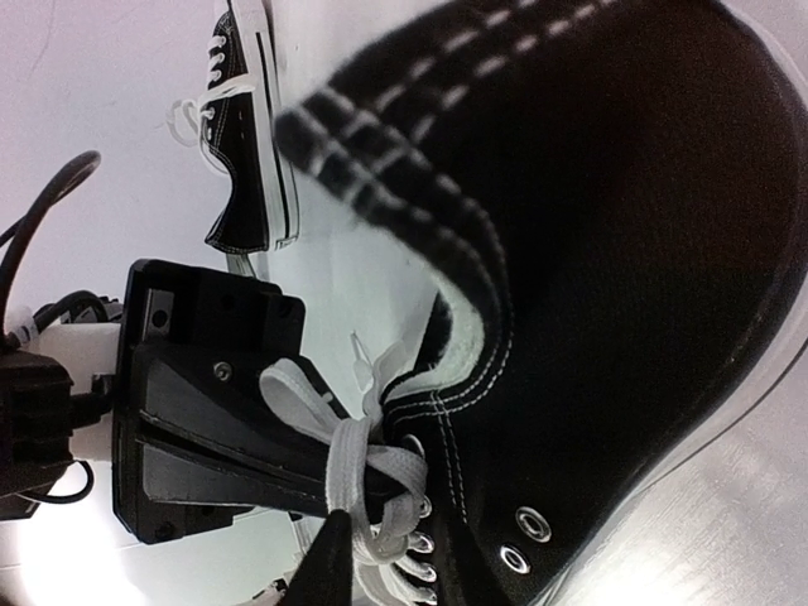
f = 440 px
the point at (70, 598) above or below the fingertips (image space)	below
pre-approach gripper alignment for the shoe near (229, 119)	12.9 centimeters to the left, 8.2 centimeters up
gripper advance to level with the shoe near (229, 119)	26.8 centimeters
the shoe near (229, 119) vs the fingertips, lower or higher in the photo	higher
